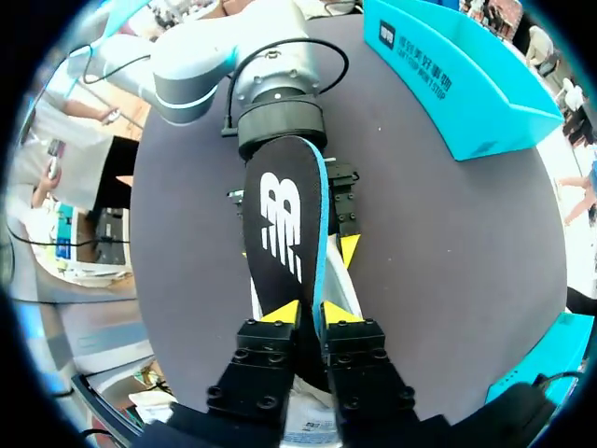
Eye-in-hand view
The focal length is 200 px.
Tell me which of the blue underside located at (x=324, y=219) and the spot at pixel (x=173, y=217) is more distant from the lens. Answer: Probably the spot at pixel (x=173, y=217).
